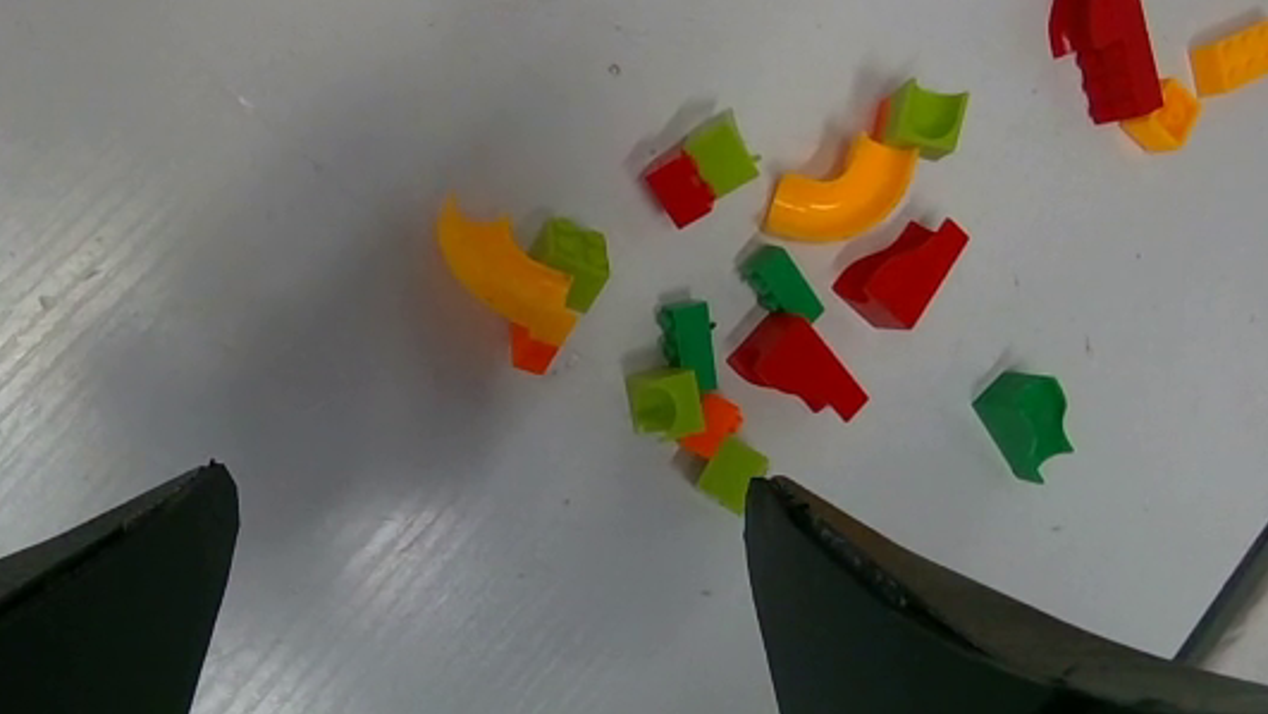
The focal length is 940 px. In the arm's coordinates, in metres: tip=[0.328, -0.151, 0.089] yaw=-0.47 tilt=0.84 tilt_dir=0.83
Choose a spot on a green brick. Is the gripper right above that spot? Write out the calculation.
Green brick: at (571, 249)
Going straight down, the gripper lands at: (404, 427)
Offset right in the image ≈ 0.036 m
Offset up in the image ≈ 0.043 m
Image right, in the arm's axes = (cos(yaw), sin(yaw)) = (cos(-0.47), sin(-0.47)) = (0.892, -0.453)
Image up, in the arm's axes = (-sin(yaw), cos(yaw)) = (0.453, 0.892)
Move = offset right × image right + offset up × image up = 0.036 × (0.892, -0.453) + 0.043 × (0.453, 0.892) = (0.052, 0.022) m
Goal = tip + move = (0.328, -0.151) + (0.052, 0.022) = (0.380, -0.129) m
Distance to move = √(0.052² + 0.022²) = 0.056 m
Lined up (within 0.02 m)? 0.056 ≥ 0.02, so no
